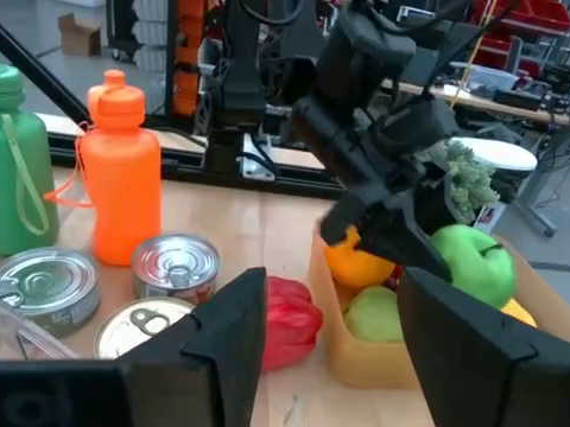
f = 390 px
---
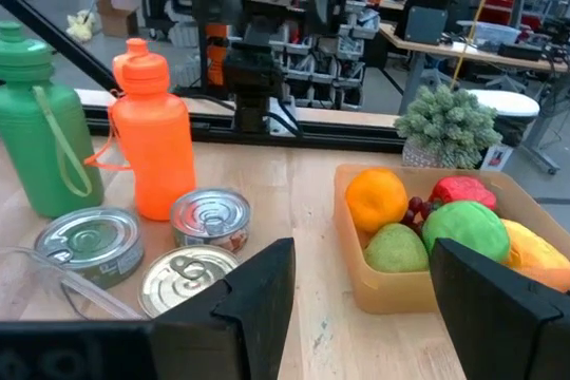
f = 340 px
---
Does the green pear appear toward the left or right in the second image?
right
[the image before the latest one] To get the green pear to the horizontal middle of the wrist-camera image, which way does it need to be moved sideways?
left
